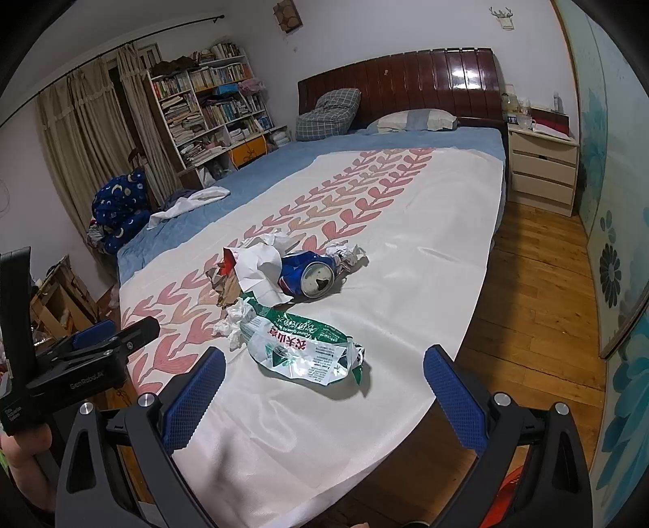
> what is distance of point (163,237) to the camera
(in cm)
99.9 centimeters
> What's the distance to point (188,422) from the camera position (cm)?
7.3 centimeters
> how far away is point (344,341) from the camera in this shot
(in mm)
263 millimeters
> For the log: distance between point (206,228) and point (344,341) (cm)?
79.3 centimeters
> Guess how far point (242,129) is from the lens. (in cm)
227.4 centimeters
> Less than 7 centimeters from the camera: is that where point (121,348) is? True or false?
false
